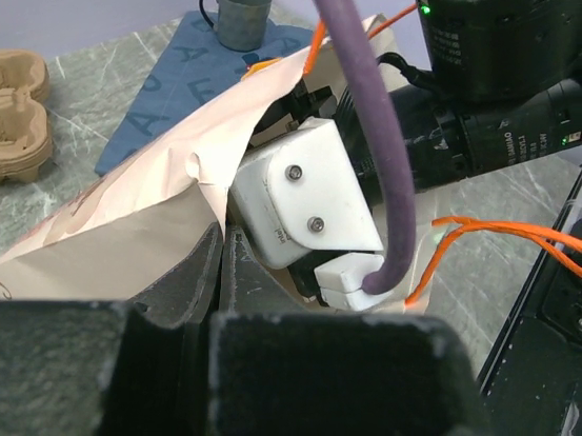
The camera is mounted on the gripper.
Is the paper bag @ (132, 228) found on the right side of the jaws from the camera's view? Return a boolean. false
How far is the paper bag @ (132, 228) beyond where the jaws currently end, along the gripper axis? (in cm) 0.9
